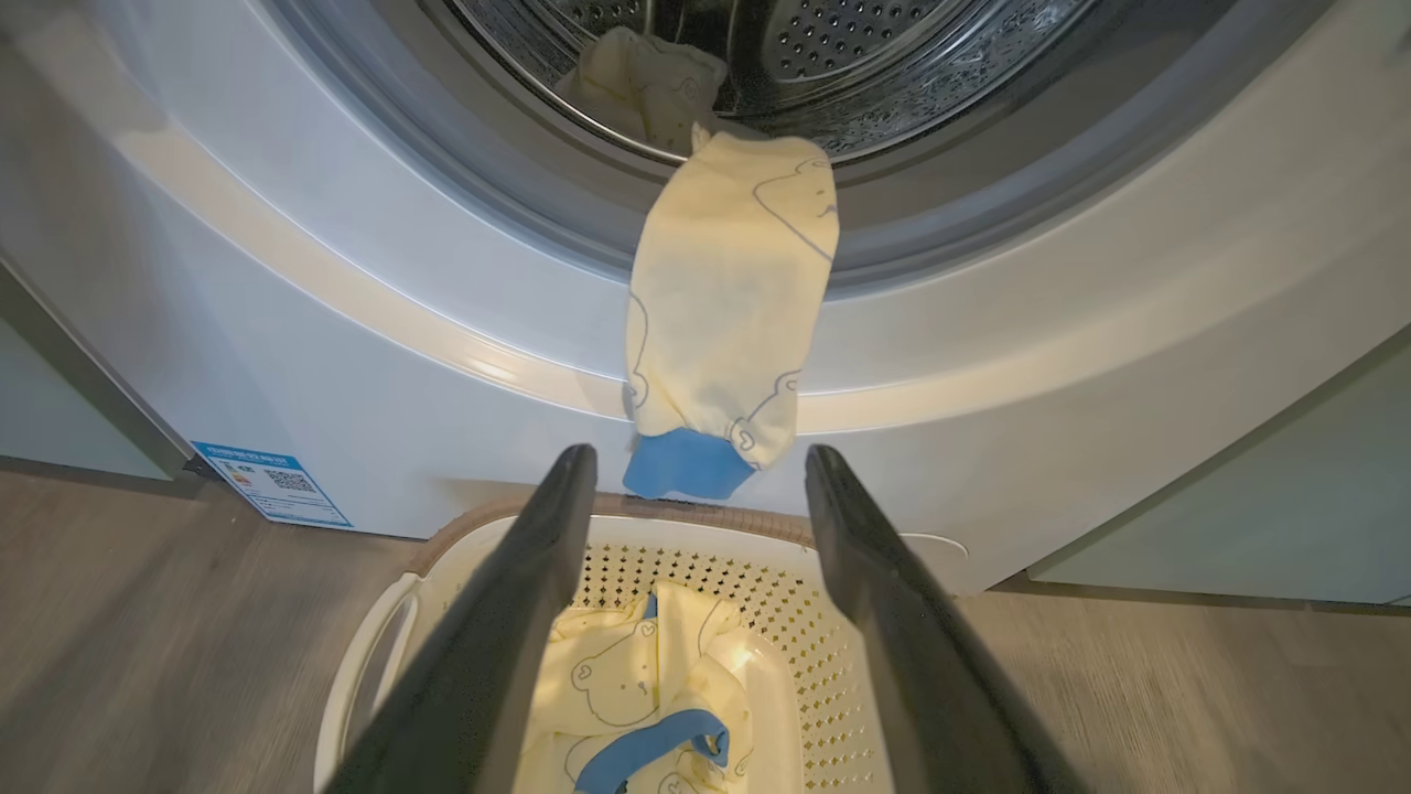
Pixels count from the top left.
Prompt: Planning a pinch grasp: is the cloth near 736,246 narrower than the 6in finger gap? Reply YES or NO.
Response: YES.

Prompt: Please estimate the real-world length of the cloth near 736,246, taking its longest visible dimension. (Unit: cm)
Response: 18cm, roughly.

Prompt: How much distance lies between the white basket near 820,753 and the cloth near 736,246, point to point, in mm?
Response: That's roughly 349mm.

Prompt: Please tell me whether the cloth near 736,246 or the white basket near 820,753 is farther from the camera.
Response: The white basket, I'd say.

